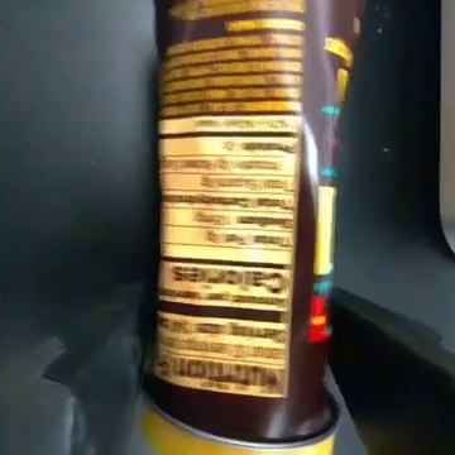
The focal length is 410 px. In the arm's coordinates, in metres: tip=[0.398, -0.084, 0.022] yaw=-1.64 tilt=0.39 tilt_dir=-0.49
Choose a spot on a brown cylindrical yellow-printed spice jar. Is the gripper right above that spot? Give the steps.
Brown cylindrical yellow-printed spice jar: at (244, 240)
Going straight down, the gripper lands at: (240, 298)
Gap right in the picture ≈ -0.006 m
Gap up in the picture ≈ 0.016 m
Picture right, in the arm's axes = (cos(yaw), sin(yaw)) = (cos(-1.64), sin(-1.64)) = (-0.069, -0.998)
Picture up, in the arm's axes = (-sin(yaw), cos(yaw)) = (0.998, -0.069)
Move = gap right * picture right + gap up * picture up = -0.006 * (-0.069, -0.998) + 0.016 * (0.998, -0.069) = (0.016, 0.005) m
Target = tip + move = (0.398, -0.084) + (0.016, 0.005) = (0.414, -0.079) m
Length of the move = sqrt(0.016^2 + 0.005^2) = 0.017 m
Lined up (within 0.02 m)? 0.017 < 0.02, so yes
